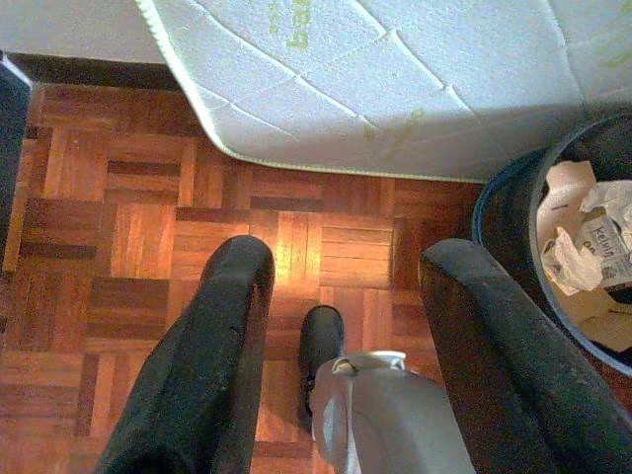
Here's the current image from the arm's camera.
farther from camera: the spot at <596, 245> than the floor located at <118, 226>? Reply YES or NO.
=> NO
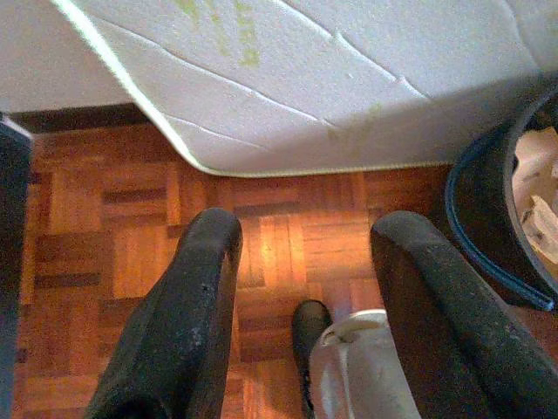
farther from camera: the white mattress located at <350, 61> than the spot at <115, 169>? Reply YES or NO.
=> NO
